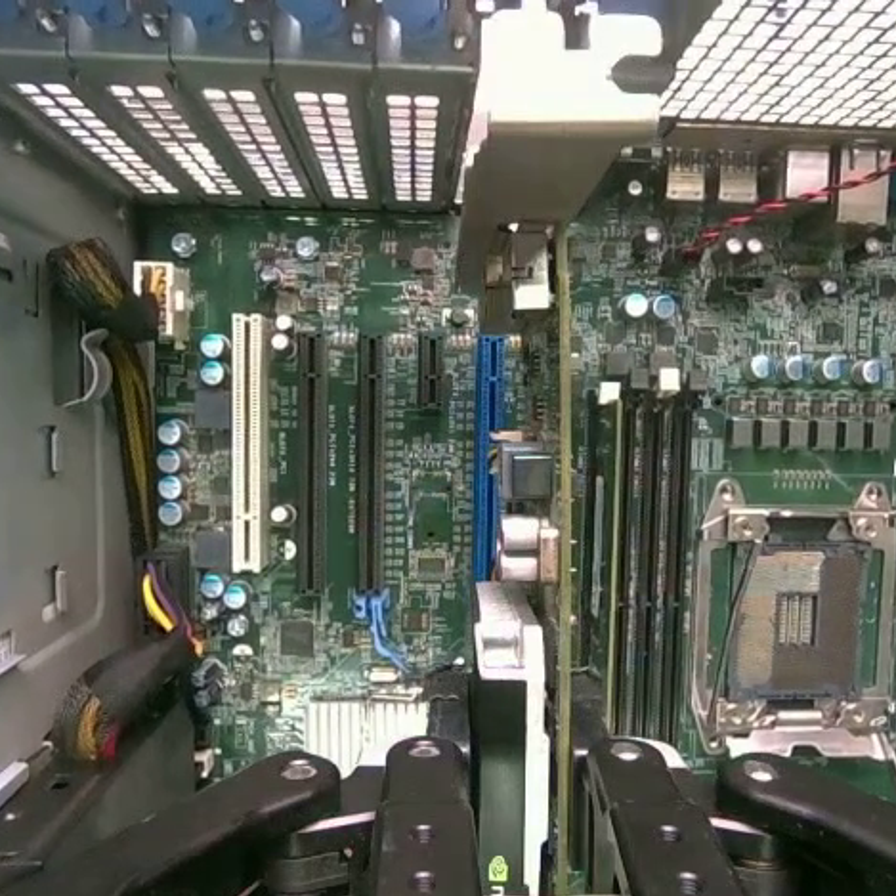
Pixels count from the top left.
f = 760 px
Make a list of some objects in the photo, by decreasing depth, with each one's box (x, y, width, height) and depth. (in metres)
black memory slot: [609, 405, 33, 329]; 0.273 m
black memory slot: [650, 399, 42, 344]; 0.271 m
black memory slot: [577, 390, 27, 275]; 0.271 m
black memory slot: [625, 403, 30, 333]; 0.271 m
black memory slot: [638, 397, 33, 339]; 0.268 m
black memory slot: [355, 334, 31, 258]; 0.257 m
blue expansion slot: [472, 336, 34, 245]; 0.256 m
black memory slot: [296, 332, 33, 260]; 0.254 m
white expansion slot: [231, 313, 36, 260]; 0.251 m
black cable bundle: [52, 630, 143, 132]; 0.197 m
black cable bundle: [46, 239, 113, 317]; 0.188 m

